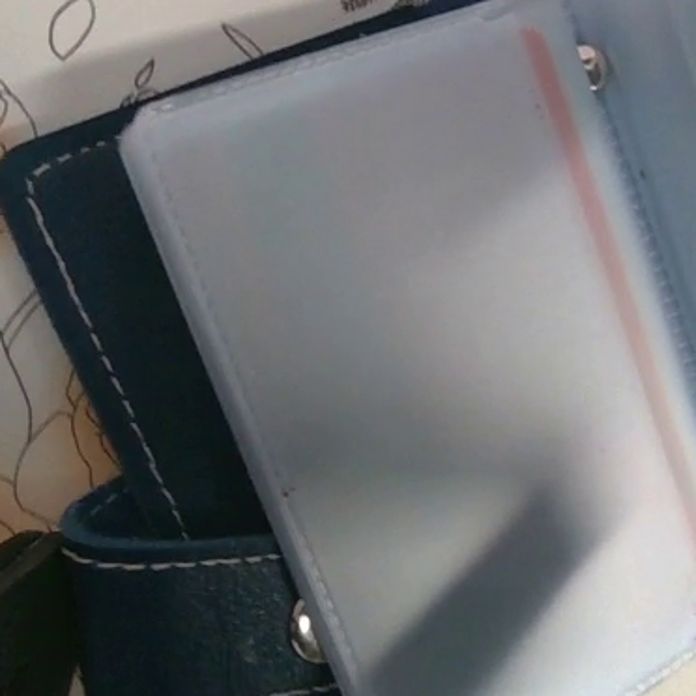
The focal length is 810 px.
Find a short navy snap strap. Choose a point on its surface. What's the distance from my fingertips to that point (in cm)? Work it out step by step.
Where the fingertips would meet: at (393, 578), depth ≈ 9.5 cm
Short navy snap strap: at (195, 670), depth ≈ 9.0 cm
Ahead = object depth − fingertip depth = 9.0 − 9.5 = -0.5 cm
Right of the fingertips ≈ -2.2 cm
Down from the fingertips ≈ 0.9 cm
Total distance = √(ahead² + right² + down²) = √((-0.5)² + (-2.2)² + 0.9²) = 2.4 cm
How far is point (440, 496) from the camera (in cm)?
9.8
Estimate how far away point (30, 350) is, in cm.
9.7
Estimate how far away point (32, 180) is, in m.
0.093
